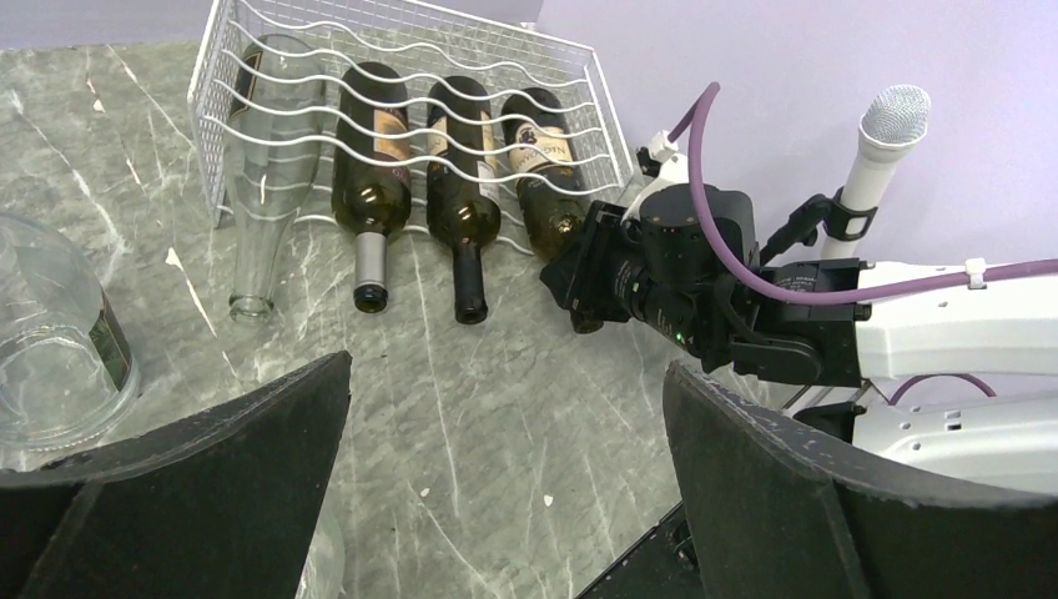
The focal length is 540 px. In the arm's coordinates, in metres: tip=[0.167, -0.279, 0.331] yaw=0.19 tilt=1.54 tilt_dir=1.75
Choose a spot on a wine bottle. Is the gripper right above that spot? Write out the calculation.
Wine bottle: at (553, 209)
Where the gripper would land: (352, 574)
Error right in the image ~ 0.118 m
Error up in the image ~ 0.330 m
Image right, in the arm's axes = (cos(yaw), sin(yaw)) = (cos(0.19), sin(0.19)) = (0.982, 0.189)
Image up, in the arm's axes = (-sin(yaw), cos(yaw)) = (-0.189, 0.982)
Move = error right * image right + error up * image up = 0.118 * (0.982, 0.189) + 0.330 * (-0.189, 0.982) = (0.054, 0.346) m
New position = tip + move = (0.167, -0.279) + (0.054, 0.346) = (0.221, 0.067) m
Length of the move = sqrt(0.054**2 + 0.346**2) = 0.350 m
Lined up (within 0.02 m)? 0.350 >= 0.02, so no
